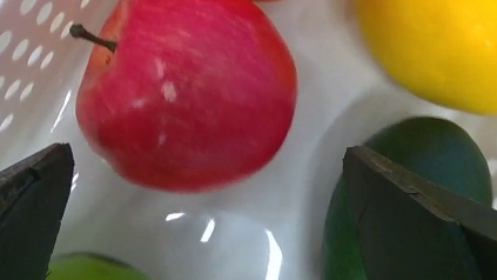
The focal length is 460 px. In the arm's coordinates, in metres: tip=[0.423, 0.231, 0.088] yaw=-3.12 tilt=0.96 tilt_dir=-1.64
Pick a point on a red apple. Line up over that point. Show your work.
Red apple: pixel (189, 86)
Where the gripper would land: (208, 152)
Error right in the picture ≈ -0.007 m
Error up in the picture ≈ 0.020 m
Picture right, in the arm's axes = (cos(yaw), sin(yaw)) = (cos(-3.12), sin(-3.12)) = (-1.000, -0.022)
Picture up, in the arm's axes = (-sin(yaw), cos(yaw)) = (0.022, -1.000)
Move = error right × picture right + error up × picture up = -0.007 × (-1.000, -0.022) + 0.020 × (0.022, -1.000) = (0.007, -0.020) m
New position = tip + move = (0.423, 0.231) + (0.007, -0.020) = (0.430, 0.211) m
Distance to move = √(0.007² + (-0.020)²) = 0.021 m
Lined up to begin with (within 0.02 m)? 0.021 ≥ 0.02, so no
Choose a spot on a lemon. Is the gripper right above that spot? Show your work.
Lemon: pixel (452, 8)
Where the gripper would land: (208, 152)
Error right in the picture ≈ 0.088 m
Error up in the picture ≈ 0.050 m
Picture right, in the arm's axes = (cos(yaw), sin(yaw)) = (cos(-3.12), sin(-3.12)) = (-1.000, -0.022)
Picture up, in the arm's axes = (-sin(yaw), cos(yaw)) = (0.022, -1.000)
Move = error right × picture right + error up × picture up = 0.088 × (-1.000, -0.022) + 0.050 × (0.022, -1.000) = (-0.087, -0.052) m
New position = tip + move = (0.423, 0.231) + (-0.087, -0.052) = (0.336, 0.179) m
Distance to move = √((-0.087)² + (-0.052)²) = 0.101 m
Lined up (within 0.02 m)? 0.101 ≥ 0.02, so no
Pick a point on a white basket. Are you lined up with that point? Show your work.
White basket: pixel (232, 253)
Where the gripper would land: (208, 152)
Error right in the picture ≈ 0.020 m
Error up in the picture ≈ -0.050 m
Picture right, in the arm's axes = (cos(yaw), sin(yaw)) = (cos(-3.12), sin(-3.12)) = (-1.000, -0.022)
Picture up, in the arm's axes = (-sin(yaw), cos(yaw)) = (0.022, -1.000)
Move = error right × picture right + error up × picture up = 0.020 × (-1.000, -0.022) + (-0.050) × (0.022, -1.000) = (-0.021, 0.050) m
New position = tip + move = (0.423, 0.231) + (-0.021, 0.050) = (0.402, 0.281) m
Distance to move = √((-0.021)² + 0.050²) = 0.054 m
Lined up (within 0.02 m)? 0.054 ≥ 0.02, so no
